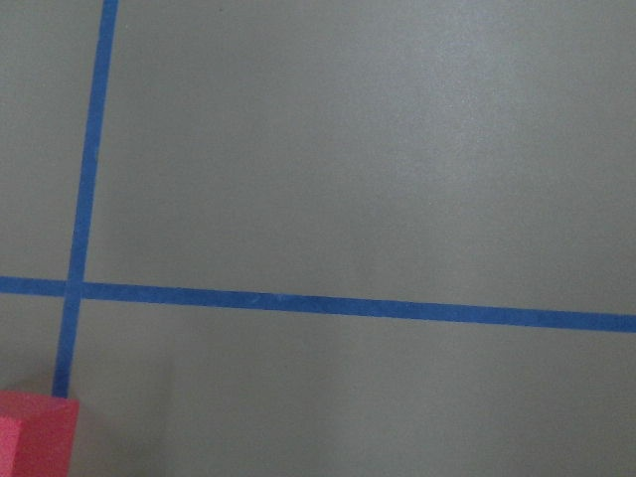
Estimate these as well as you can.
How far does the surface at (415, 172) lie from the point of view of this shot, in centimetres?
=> 27.8 centimetres
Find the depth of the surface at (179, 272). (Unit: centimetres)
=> 27.5 centimetres
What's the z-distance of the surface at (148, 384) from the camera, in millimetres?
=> 267 millimetres
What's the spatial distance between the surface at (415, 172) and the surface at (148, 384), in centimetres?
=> 20.2 centimetres
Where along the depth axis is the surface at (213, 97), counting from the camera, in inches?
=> 11.4 inches
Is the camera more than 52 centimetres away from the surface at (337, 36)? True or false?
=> false
